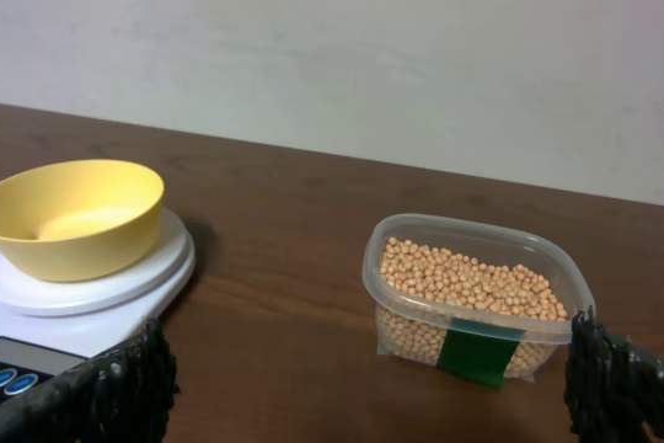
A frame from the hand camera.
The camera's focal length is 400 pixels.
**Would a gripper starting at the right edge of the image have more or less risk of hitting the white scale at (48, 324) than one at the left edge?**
less

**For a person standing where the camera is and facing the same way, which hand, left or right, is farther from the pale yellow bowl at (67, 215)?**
right

